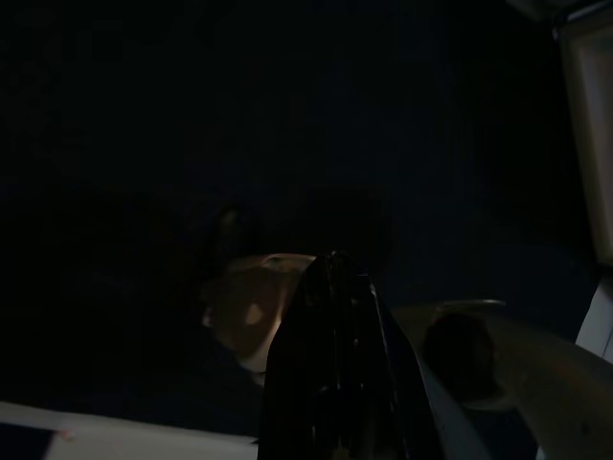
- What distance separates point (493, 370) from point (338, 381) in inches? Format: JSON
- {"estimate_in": 10.6}
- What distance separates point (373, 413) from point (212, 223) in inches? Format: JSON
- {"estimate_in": 22.2}
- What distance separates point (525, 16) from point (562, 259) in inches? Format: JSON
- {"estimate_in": 21.8}
